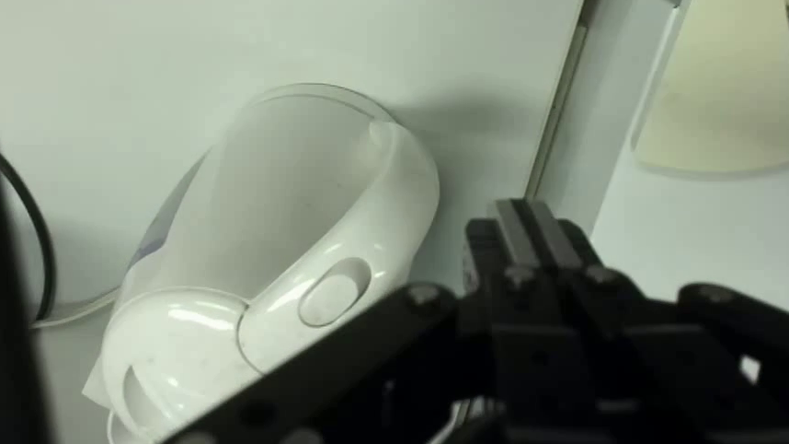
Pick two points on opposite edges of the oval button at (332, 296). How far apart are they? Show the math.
True size ≈ 3.3 cm
Edges: (306, 323), (365, 262)
Size in pixels = √((365 - 306)² + (323 - 262)²) = 85 px
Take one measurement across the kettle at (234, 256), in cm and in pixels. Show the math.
True size ≈ 17.0 cm
Edges: (100, 350), (412, 133)
Size in pixels = √((412 - 100)² + (350 - 133)²) = 380 px
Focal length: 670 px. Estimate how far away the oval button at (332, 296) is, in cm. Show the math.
Depth = focal length · true size / size in pixels = 670 · 3.3 / 85 = 26.0 cm
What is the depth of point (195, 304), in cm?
26.9
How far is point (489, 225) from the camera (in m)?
0.164
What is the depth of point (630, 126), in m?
0.317
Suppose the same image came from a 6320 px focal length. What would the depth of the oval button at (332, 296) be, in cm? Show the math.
Depth = focal length · true size / size in pixels = 6320 · 3.3 / 85 = 245.4 cm
